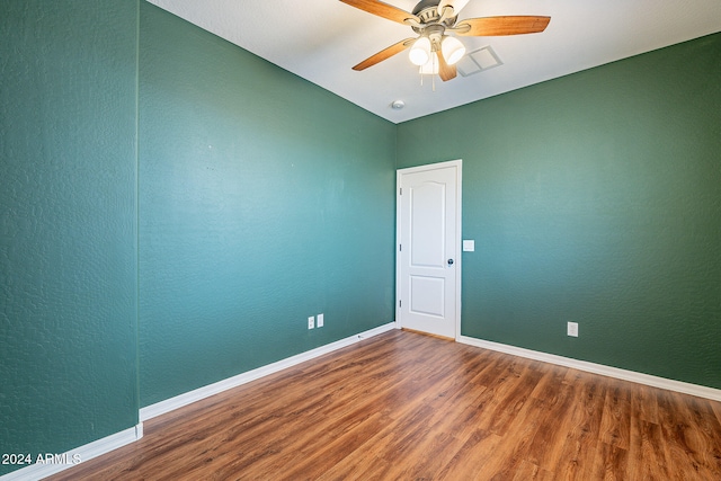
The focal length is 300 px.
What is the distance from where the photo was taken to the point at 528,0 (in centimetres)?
198

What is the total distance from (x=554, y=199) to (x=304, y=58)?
2.73 m

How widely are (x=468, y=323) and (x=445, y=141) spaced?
87.7 inches

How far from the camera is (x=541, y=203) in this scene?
3.12 metres

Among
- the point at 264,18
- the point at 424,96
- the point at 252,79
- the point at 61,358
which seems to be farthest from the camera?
the point at 424,96

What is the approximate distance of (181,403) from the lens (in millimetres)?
2199

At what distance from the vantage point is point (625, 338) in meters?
2.68

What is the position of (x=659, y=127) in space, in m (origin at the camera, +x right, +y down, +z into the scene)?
(2.50, -0.94, 2.55)

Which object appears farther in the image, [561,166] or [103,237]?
[561,166]

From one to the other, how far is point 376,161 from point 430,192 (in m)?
0.80

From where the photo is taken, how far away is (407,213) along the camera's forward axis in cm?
412

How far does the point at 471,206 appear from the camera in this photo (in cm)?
357

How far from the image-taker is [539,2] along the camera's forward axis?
2.00 metres

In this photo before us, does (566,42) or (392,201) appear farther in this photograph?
(392,201)

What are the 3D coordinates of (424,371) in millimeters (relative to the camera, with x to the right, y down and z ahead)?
(588, 1207, 2814)

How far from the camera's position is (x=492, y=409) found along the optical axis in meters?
2.18

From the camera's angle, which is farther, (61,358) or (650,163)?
(650,163)

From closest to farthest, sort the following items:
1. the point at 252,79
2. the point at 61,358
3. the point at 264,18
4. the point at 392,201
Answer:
the point at 61,358 < the point at 264,18 < the point at 252,79 < the point at 392,201

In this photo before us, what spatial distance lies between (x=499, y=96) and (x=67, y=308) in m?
4.04

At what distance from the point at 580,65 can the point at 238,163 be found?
320 centimetres

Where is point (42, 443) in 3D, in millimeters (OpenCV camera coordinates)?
(-1606, 1024, 1538)

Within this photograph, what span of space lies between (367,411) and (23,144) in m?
2.47

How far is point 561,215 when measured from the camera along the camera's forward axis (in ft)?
9.83
